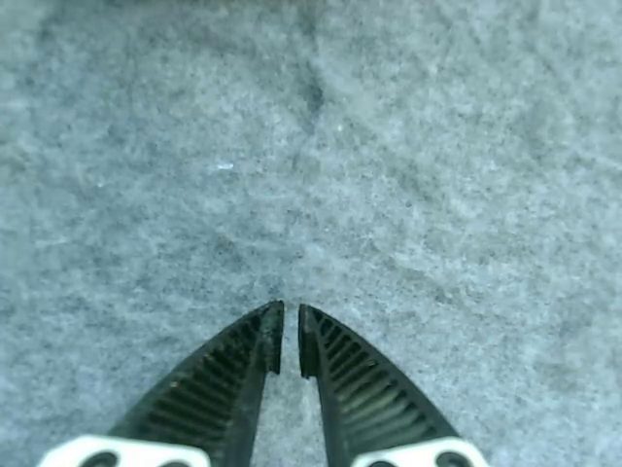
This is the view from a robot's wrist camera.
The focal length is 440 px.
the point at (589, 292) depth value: 14 cm
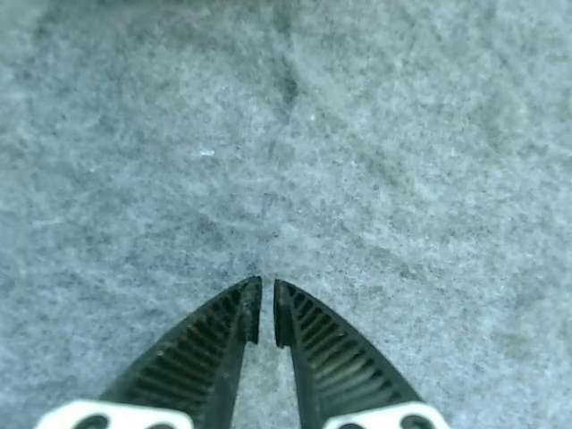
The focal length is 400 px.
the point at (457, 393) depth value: 13 cm
